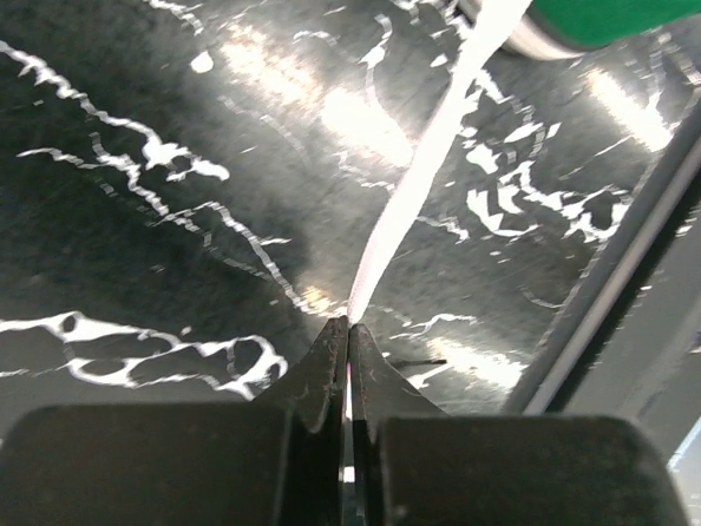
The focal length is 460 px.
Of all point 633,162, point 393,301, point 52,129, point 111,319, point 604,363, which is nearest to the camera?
point 52,129

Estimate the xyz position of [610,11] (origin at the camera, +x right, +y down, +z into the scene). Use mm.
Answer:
(77, -74, 134)

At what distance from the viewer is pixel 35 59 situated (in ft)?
0.43

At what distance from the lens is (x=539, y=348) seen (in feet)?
0.77

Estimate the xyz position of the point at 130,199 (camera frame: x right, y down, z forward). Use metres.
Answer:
(-0.071, -0.020, 0.150)

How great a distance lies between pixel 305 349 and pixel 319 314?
1.6cm

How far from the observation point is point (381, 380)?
93mm

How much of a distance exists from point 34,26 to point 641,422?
35.0cm

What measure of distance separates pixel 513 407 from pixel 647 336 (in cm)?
9.0

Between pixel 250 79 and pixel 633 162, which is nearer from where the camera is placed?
pixel 250 79

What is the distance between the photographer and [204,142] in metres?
0.15

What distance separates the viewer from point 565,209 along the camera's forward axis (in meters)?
0.21

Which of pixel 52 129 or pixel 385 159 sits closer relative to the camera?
pixel 52 129

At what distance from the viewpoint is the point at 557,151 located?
0.653 feet

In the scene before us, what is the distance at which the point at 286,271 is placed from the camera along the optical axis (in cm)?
17.6

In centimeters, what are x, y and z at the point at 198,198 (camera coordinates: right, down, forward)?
(-5.1, -2.2, 15.7)

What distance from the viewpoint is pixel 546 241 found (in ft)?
0.70

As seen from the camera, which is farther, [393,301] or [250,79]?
[393,301]

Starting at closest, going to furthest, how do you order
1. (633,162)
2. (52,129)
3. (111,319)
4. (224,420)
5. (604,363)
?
(224,420) → (52,129) → (111,319) → (633,162) → (604,363)

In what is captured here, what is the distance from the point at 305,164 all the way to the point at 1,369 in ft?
0.40

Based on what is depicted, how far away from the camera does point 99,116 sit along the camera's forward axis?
14.0 cm

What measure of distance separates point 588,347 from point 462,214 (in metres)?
0.12

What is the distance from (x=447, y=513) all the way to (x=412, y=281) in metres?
0.17
